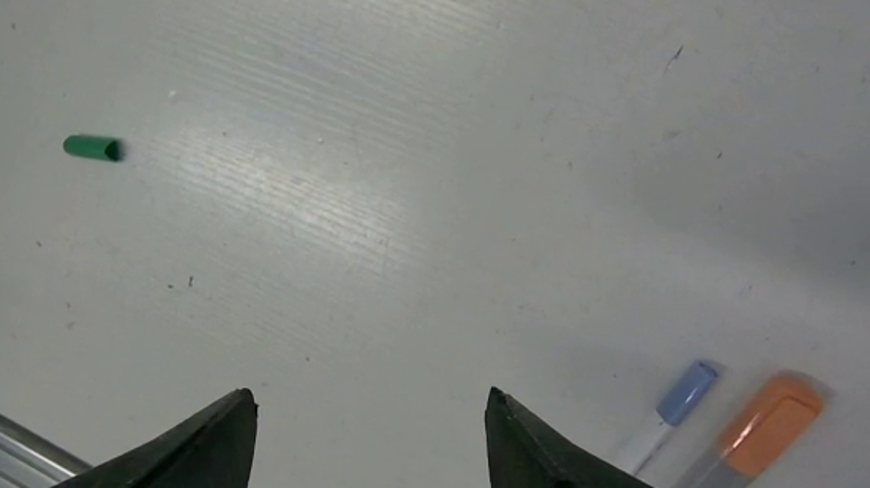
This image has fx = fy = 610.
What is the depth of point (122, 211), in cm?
35.5
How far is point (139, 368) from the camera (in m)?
0.40
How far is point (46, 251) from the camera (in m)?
0.39
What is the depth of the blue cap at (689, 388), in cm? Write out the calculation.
Actual size ≈ 3.3 cm
Endpoints: (664, 419), (709, 366)
Size in the image = √((709 − 664)² + (419 − 366)²) = 70 px
Depth = focal length × actual size / size in the image = 610 × 3.3 / 70 = 28.8 cm
